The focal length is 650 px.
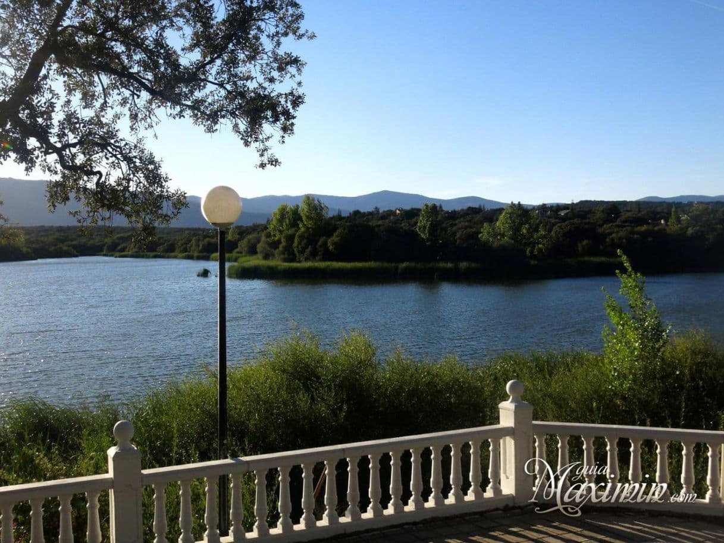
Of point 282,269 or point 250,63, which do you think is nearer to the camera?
point 250,63

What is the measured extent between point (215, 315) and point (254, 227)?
42254mm

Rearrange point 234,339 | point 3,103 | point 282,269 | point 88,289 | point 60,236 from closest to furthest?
point 3,103, point 234,339, point 60,236, point 88,289, point 282,269

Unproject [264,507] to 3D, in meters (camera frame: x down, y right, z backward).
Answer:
(1.76, -0.73, -4.83)

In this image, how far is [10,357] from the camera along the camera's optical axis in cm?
2144

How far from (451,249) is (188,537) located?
53.2 m

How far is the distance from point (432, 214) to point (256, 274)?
1857cm

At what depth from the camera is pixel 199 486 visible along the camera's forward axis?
7899 millimetres

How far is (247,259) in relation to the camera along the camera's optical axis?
6047 cm

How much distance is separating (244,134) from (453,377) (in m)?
6.21

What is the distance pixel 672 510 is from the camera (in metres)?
5.35

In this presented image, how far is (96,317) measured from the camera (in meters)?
30.9

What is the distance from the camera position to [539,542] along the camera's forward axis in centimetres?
471

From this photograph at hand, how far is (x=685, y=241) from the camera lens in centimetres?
4840

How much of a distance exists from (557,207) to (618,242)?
3038cm

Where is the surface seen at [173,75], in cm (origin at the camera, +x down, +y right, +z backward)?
(-224, -216, -742)

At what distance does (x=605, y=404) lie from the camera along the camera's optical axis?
446 inches

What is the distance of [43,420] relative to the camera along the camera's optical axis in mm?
11127

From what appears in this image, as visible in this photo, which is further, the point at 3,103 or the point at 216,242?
the point at 216,242

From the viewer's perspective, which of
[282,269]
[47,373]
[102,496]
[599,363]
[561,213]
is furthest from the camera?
[561,213]

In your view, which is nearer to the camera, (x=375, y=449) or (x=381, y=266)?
(x=375, y=449)

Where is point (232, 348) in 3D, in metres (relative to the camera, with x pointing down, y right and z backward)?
(2.64, -4.44, -22.31)

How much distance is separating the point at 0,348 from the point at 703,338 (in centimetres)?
2203
